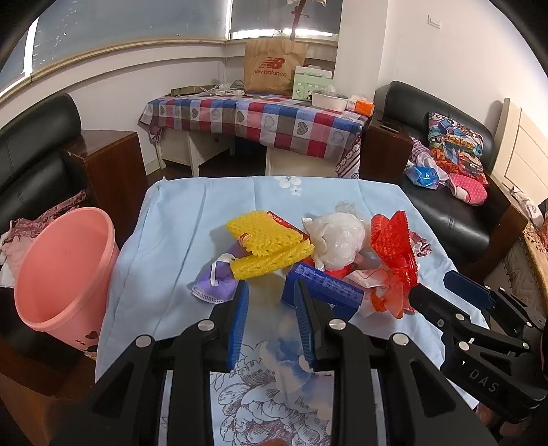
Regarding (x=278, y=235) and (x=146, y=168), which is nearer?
(x=278, y=235)

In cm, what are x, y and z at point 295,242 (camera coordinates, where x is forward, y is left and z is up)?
(21.7, -2.3, -1.0)

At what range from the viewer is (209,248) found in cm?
26.8

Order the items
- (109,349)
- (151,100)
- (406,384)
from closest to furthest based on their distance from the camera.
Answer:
(406,384), (109,349), (151,100)

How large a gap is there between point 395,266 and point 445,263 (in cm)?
18.4

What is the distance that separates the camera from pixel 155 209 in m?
0.294

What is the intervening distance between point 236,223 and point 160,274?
0.375ft

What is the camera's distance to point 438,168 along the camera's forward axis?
755 mm

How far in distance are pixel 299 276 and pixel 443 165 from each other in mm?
1044

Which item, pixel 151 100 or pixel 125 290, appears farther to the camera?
pixel 151 100

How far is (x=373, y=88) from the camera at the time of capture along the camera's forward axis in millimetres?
972

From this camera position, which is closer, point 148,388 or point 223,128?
point 148,388

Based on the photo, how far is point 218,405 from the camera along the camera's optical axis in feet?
0.447

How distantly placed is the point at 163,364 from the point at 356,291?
0.548 ft

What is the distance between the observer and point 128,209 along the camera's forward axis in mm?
536

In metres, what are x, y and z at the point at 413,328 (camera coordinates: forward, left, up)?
(0.198, -0.173, -0.118)

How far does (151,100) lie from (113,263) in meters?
1.400

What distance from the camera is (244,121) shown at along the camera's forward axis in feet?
2.858

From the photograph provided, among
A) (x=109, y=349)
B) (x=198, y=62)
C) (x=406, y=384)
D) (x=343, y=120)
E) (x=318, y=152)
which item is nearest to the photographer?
(x=406, y=384)

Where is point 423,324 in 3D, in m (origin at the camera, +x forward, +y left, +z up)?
(0.201, -0.194, -0.118)

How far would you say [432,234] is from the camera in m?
0.315

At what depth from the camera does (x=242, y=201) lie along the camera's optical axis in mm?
339

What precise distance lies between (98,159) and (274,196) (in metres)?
0.468
